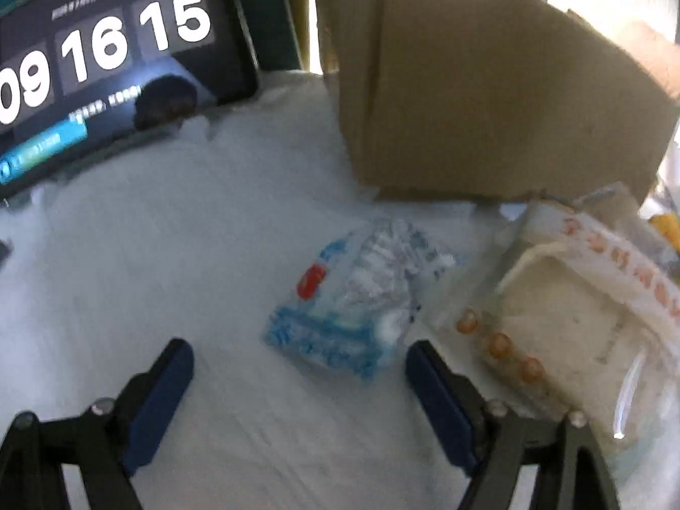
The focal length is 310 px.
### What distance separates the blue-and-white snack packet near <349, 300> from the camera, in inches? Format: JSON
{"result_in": 4.0}

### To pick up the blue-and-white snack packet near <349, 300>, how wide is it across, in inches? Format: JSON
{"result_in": 1.6}

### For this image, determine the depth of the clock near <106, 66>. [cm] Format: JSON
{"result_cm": 16.9}

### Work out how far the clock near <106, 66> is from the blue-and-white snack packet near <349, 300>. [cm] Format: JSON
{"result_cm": 23.9}

